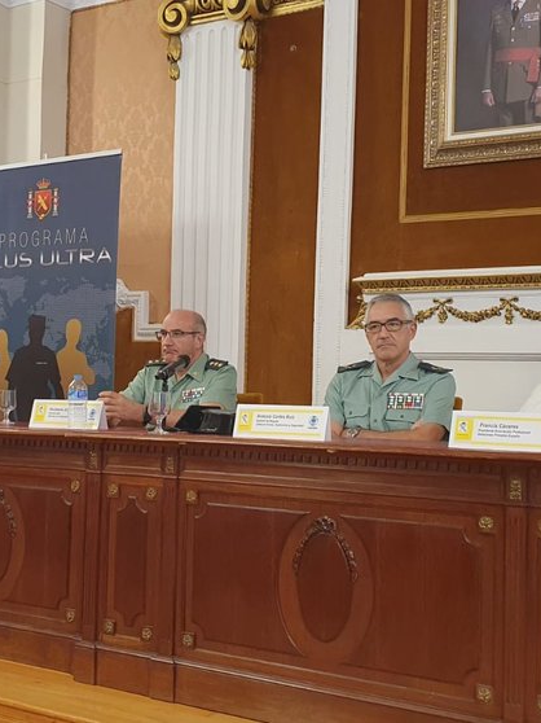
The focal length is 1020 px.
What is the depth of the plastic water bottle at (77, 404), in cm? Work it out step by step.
Opposite edges: (77, 374), (77, 428)
Real size ≈ 16.4 cm
Apparent size = 428 - 374 = 54 px
Distance = focal length × real size / apparent size = 1020 × 16.4 / 54 = 309.8 cm
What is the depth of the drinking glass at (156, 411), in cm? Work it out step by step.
Opposite edges: (160, 389), (156, 433)
Real size ≈ 13.1 cm
Apparent size = √((160 - 156)² + (433 - 389)²) = 44 px
Distance = focal length × real size / apparent size = 1020 × 13.1 / 44 = 303.7 cm
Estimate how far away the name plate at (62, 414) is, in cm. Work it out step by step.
Opposite edges: (30, 415), (106, 416)
Real size ≈ 23.4 cm
Apparent size = √((106 - 30)² + (416 - 415)²) = 76 px
Distance = focal length × real size / apparent size = 1020 × 23.4 / 76 = 314.1 cm
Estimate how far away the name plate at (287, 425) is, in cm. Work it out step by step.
Opposite edges: (234, 421), (329, 424)
Real size ≈ 24.9 cm
Apparent size = √((329 - 234)² + (424 - 421)²) = 95 px
Distance = focal length × real size / apparent size = 1020 × 24.9 / 95 = 267.3 cm
